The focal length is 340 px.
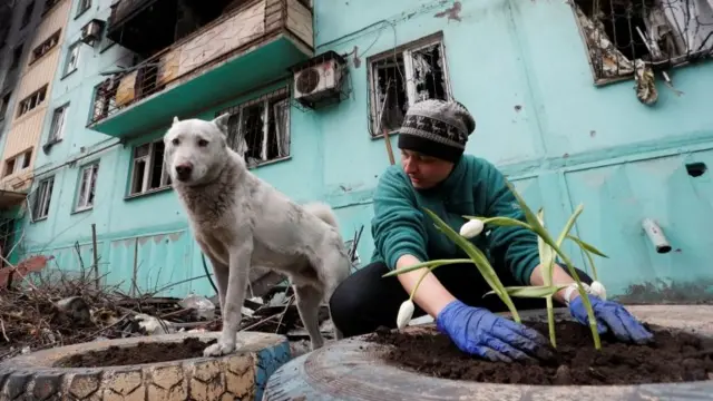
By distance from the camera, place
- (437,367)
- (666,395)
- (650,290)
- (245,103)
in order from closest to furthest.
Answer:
(666,395), (437,367), (650,290), (245,103)

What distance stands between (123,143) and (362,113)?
7.81 metres

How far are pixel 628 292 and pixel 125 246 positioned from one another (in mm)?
10113

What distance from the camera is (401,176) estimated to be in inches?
67.0

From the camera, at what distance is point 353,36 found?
686 centimetres

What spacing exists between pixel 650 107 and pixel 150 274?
962 centimetres

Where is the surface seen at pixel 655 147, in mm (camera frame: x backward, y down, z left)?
(-4047, -623, -3521)

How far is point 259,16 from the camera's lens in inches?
270

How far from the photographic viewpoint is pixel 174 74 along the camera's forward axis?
804cm

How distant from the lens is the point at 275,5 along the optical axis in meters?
6.68

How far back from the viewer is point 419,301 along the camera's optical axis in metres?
1.21

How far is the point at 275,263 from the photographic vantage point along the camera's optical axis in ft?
8.16

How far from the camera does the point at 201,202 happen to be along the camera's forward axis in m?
2.15

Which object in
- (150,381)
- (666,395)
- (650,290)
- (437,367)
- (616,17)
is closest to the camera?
(666,395)

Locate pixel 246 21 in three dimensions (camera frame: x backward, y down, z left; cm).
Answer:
(-704, -366, 225)

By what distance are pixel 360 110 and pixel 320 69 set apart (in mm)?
1125

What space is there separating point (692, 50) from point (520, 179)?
7.86ft

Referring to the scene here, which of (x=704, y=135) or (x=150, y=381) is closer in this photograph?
(x=150, y=381)

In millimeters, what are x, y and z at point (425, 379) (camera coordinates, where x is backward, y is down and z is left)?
(-639, 332, -127)

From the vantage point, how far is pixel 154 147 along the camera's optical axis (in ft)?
31.0

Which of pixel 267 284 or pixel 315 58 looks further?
pixel 315 58

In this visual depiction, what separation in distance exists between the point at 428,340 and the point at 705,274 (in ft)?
14.0

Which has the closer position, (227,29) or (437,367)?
(437,367)
